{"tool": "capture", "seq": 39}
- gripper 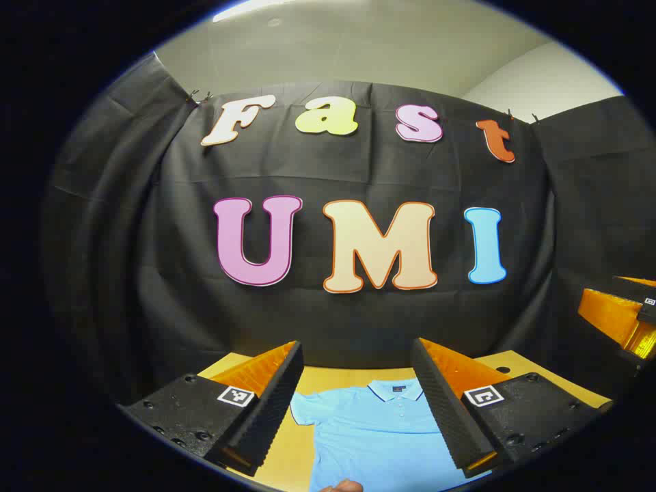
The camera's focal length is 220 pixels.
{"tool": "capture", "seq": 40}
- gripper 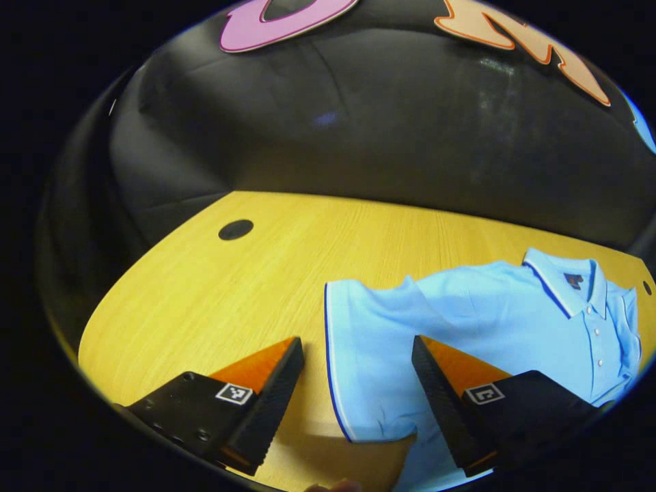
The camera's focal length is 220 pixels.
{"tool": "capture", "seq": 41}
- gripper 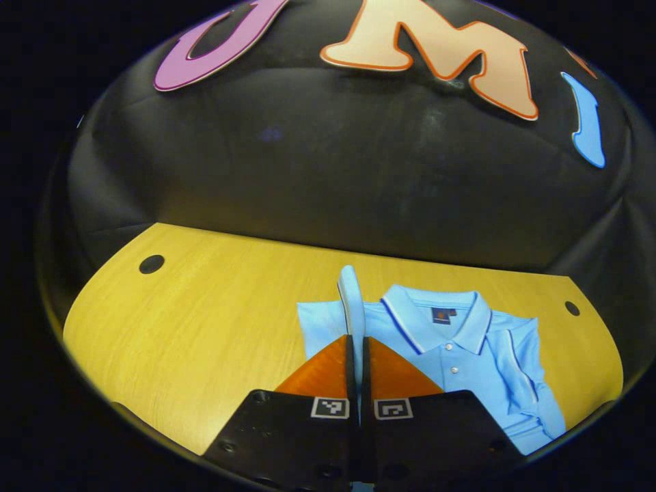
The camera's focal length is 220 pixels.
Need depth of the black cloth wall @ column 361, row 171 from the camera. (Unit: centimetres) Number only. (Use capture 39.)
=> 67.4
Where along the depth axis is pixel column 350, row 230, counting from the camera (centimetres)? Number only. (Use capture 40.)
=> 23.7
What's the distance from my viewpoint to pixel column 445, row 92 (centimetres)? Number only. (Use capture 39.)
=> 85.5
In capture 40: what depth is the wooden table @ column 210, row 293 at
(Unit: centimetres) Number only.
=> 17.2
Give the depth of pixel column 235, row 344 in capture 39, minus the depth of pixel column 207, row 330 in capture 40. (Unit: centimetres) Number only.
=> 50.4
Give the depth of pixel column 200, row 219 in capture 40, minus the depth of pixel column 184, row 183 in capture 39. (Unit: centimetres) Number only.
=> -41.7
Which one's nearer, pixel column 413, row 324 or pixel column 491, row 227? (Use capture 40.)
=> pixel column 413, row 324
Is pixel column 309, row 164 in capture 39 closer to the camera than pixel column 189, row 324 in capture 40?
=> No
